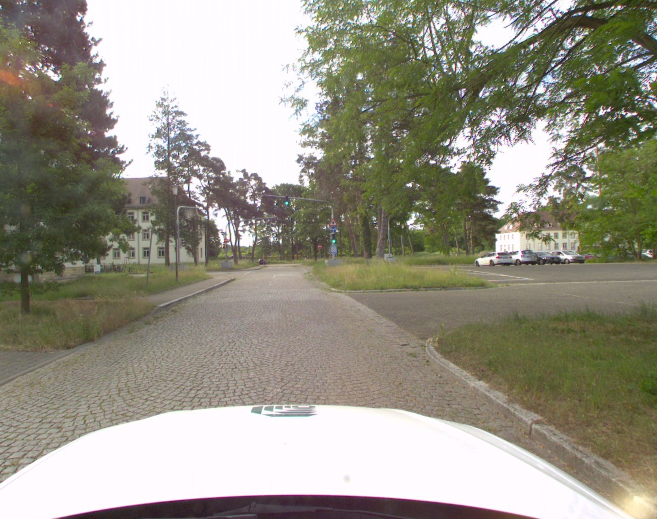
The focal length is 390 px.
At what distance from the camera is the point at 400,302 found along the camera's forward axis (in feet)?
41.2

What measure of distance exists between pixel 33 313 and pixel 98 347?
4191 millimetres

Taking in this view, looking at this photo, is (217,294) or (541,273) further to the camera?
(541,273)

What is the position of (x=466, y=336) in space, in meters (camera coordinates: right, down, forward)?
(2.15, 1.22, 6.72)

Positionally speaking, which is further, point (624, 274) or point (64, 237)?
point (624, 274)

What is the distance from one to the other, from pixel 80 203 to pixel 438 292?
1256cm

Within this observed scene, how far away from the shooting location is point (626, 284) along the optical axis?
17973 mm

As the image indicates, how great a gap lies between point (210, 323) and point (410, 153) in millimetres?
5620

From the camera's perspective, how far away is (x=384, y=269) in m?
21.7

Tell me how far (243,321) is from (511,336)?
17.9ft

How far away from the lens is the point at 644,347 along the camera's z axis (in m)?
5.70

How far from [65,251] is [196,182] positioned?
4542 centimetres

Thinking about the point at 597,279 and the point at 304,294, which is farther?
the point at 597,279

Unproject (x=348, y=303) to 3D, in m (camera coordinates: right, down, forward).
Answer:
(0.53, 1.44, 13.37)

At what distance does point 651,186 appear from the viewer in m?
2.94

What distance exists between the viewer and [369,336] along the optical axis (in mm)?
7594

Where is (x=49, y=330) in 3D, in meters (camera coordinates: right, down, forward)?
(-5.51, 1.38, 7.09)

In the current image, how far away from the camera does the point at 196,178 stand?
49188 millimetres

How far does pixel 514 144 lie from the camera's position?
7.20 m

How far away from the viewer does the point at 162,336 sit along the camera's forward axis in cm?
772

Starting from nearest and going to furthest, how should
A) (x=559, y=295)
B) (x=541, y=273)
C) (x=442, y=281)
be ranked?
(x=559, y=295), (x=442, y=281), (x=541, y=273)

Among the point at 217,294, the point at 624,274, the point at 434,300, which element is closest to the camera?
the point at 434,300

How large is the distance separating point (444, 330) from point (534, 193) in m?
3.07
